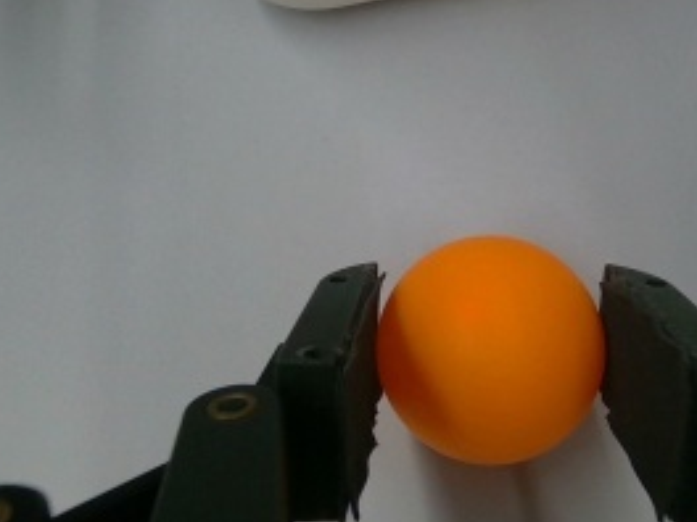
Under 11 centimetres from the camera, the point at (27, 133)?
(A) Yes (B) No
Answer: B
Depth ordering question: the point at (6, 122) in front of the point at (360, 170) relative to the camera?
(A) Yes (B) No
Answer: B
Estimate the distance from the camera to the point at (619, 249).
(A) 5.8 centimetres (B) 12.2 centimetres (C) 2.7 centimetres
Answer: B
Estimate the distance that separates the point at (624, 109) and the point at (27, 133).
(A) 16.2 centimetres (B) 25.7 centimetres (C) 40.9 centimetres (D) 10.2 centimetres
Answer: A
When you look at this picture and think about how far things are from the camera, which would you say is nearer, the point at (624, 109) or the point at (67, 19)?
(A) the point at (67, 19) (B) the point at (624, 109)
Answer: B
